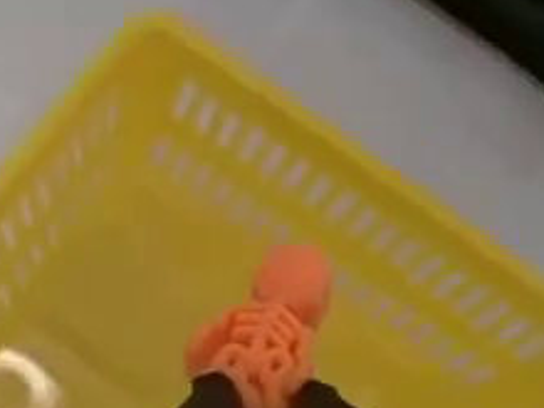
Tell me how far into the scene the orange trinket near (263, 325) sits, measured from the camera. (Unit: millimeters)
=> 113 millimeters.
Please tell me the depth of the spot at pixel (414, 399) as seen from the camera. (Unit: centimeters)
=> 21.9 centimeters.
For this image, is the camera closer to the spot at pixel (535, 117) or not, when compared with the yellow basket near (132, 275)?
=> No.
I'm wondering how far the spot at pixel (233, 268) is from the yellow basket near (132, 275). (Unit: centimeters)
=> 2.9 centimeters.
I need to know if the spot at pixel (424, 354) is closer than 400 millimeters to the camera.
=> Yes.
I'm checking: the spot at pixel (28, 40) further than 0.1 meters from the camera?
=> Yes.
